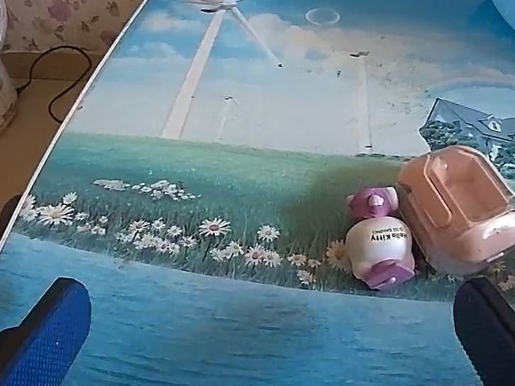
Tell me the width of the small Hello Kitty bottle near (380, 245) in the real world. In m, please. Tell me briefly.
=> It measures about 0.022 metres.
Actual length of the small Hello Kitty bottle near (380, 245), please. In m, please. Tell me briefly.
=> Roughly 0.034 metres.
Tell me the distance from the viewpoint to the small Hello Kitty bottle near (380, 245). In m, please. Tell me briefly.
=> It's roughly 0.137 metres from the lens.
